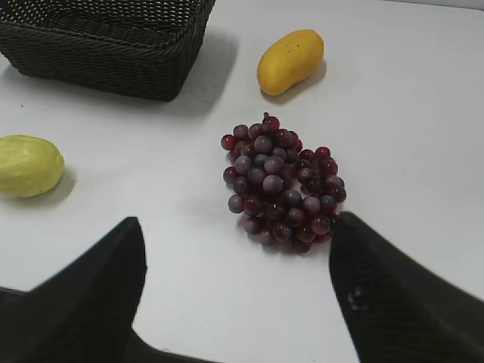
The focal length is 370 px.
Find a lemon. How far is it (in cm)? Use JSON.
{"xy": [29, 165], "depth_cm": 38.7}
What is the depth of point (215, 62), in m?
0.550
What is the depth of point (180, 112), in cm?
49.0
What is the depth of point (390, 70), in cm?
50.6
